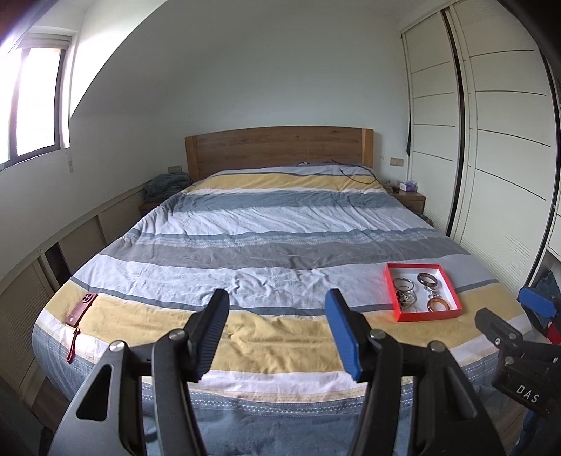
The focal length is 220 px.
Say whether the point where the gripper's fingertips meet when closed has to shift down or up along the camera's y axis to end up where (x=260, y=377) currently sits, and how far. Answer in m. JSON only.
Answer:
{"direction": "down", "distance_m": 0.234}

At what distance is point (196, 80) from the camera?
1.625 m

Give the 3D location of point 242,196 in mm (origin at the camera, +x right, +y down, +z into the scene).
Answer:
(-237, -263, 1412)

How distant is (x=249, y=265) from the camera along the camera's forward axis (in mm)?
701

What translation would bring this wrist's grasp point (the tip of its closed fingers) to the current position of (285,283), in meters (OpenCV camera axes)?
(0.022, 0.102, 0.479)

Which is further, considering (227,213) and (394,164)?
(394,164)

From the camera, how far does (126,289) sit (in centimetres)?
55.6

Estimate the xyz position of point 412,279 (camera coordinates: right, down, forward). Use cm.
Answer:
(42.2, 13.4, 56.8)

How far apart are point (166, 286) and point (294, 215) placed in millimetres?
701

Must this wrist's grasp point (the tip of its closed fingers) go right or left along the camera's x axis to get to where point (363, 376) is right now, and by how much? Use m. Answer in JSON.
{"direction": "right", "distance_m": 0.032}

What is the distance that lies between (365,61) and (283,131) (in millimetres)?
1203

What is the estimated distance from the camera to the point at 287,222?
1.003 meters

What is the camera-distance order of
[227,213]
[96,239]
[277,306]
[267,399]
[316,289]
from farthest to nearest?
[96,239], [227,213], [316,289], [277,306], [267,399]

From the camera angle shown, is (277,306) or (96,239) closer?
(277,306)

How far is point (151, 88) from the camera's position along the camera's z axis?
158.9 cm

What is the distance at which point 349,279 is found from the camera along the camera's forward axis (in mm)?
608

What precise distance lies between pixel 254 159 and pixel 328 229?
4.291 feet

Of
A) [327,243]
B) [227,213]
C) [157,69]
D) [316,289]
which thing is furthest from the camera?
[157,69]

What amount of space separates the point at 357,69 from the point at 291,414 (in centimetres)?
246.3

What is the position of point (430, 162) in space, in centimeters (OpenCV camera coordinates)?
(143.6, -69.2, 157.1)

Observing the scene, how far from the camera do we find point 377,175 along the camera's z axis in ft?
6.675

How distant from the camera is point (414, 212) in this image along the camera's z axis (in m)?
1.775

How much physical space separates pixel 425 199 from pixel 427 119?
79.5cm

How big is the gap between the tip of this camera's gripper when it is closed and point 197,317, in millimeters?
55

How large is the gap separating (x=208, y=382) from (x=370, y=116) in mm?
2312

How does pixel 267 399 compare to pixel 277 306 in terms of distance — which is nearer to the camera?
pixel 267 399

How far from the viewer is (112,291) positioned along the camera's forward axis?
21.09 inches
